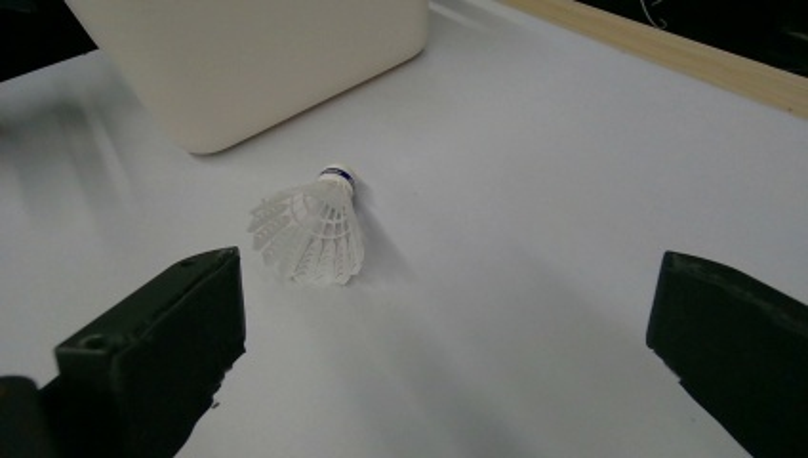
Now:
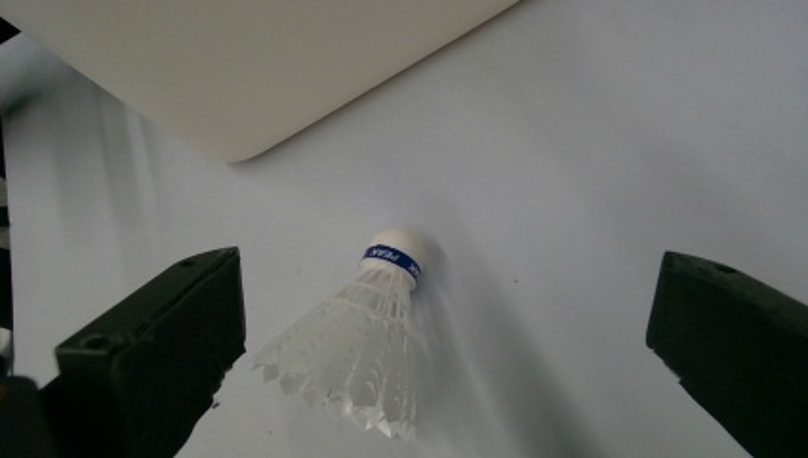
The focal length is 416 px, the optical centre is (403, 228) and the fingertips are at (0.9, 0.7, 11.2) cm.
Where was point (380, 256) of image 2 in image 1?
[330, 173]
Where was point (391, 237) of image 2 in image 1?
[337, 165]
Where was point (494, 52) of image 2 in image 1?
[393, 88]
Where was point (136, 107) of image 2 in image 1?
[142, 91]
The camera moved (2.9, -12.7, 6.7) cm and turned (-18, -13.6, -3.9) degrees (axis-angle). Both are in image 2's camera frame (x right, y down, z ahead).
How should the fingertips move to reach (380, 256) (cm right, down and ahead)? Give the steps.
Same point in image 1: (330, 173)
Lens distortion: small
Corrected for the turn = (330, 173) rotated by (18, 13.6, 3.9) degrees = (437, 29)
Disparity in y = 29 - 256 = -227 px
Pixels from centre = 29 - 228 = -199 px
Depth = (focal length · move down - pixels from centre · move ahead) / disparity = (416 · (-12.7) - (-199) · 6.7) / (-227) = (-5283.2 - (-1333.3)) / (-227) = -3949.9 / (-227) = 17.4 cm
Right of the camera = (x - centre x) · depth / focal length = (380 - 403) · 17.4 / 416 = -1.0 cm
Down from the camera = (y - centre y) · depth / focal length = (256 - 228) · 17.4 / 416 = 1.2 cm
From the fingertips = (right, down, depth) - fingertips = (-1.0, 1.2, 17.4) - (0.9, 0.7, 11.2) = (-1.9, 0.5, 6.2) cm
Between the fingers? no
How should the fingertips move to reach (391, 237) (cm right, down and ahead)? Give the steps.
Same point in image 1: (337, 165)
Lens distortion: small
Corrected for the turn = (337, 165) rotated by (18, 13.6, 3.9) degrees = (445, 19)
Disparity in y = 19 - 237 = -218 px
Pixels from centre = 19 - 228 = -209 px
Depth = (focal length · move down - pixels from centre · move ahead) / disparity = (416 · (-12.7) - (-209) · 6.7) / (-218) = (-5283.2 - (-1400.3)) / (-218) = -3882.9 / (-218) = 17.8 cm
Right of the camera = (x - centre x) · depth / focal length = (391 - 403) · 17.8 / 416 = -0.5 cm
Down from the camera = (y - centre y) · depth / focal length = (237 - 228) · 17.8 / 416 = 0.4 cm
From the fingertips = (right, down, depth) - fingertips = (-0.5, 0.4, 17.8) - (0.9, 0.7, 11.2) = (-1.4, -0.3, 6.6) cm
Between the fingers? no
